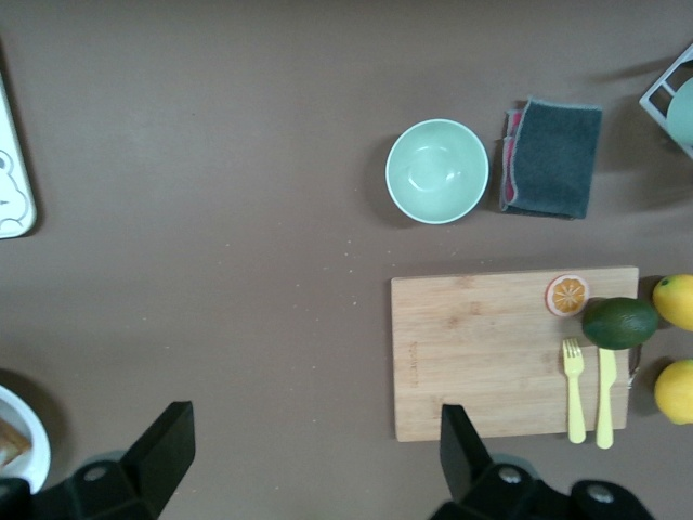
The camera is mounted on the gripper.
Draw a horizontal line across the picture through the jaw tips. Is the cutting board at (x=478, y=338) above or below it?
above
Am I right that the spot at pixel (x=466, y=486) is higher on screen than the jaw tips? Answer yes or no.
no
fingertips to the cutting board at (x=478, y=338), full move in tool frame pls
right: 0.188 m, then down: 0.089 m, then forward: 0.390 m
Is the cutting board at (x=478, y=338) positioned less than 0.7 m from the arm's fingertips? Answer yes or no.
yes
